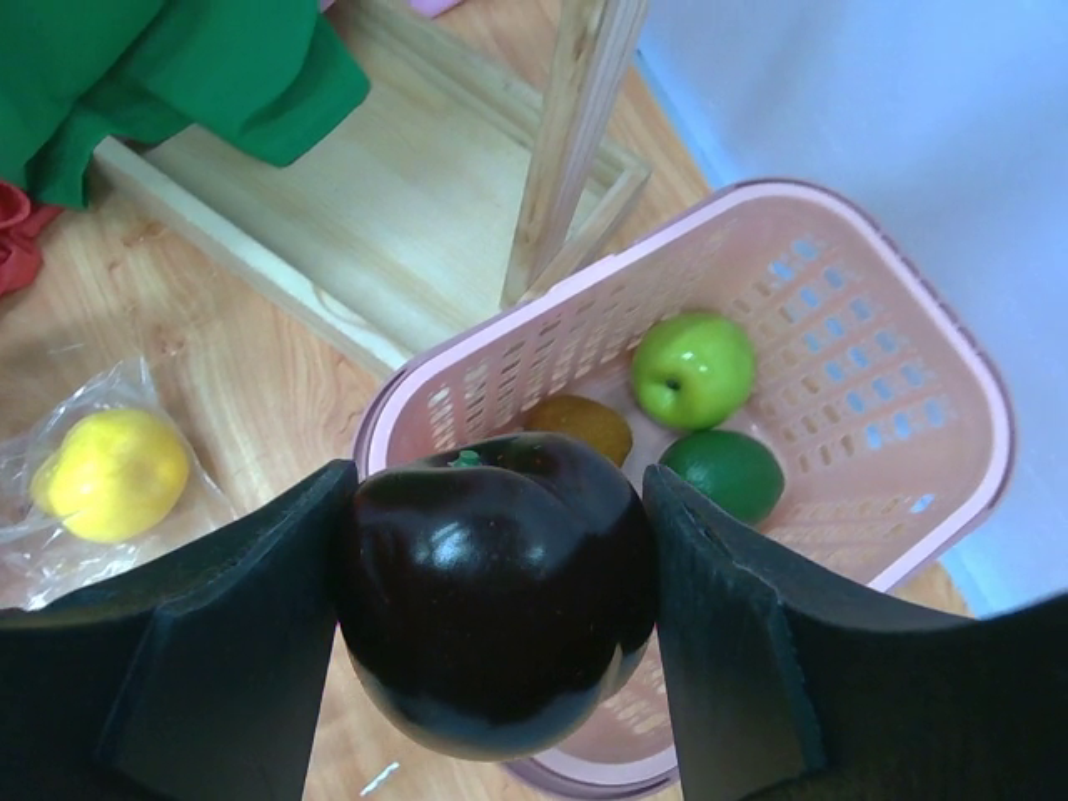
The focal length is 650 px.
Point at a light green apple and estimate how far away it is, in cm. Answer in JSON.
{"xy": [695, 359], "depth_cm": 40.6}
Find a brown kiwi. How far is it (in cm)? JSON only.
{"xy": [573, 416], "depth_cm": 41.3}
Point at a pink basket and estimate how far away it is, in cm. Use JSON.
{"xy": [880, 408], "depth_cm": 37.4}
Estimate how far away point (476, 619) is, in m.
0.10
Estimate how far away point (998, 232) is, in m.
0.36
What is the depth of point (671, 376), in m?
0.41
